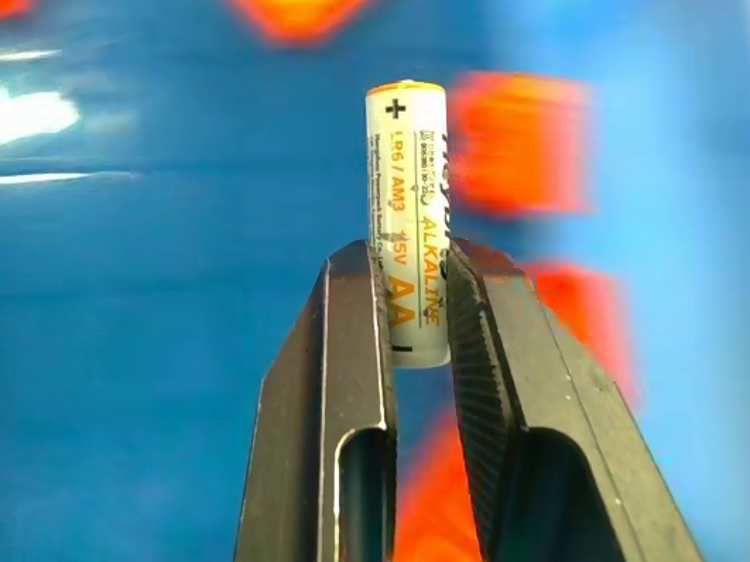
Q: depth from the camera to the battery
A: It's roughly 0.090 metres from the lens.
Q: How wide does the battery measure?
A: Around 0.013 metres across.
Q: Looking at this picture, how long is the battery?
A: Somewhere around 0.047 metres.
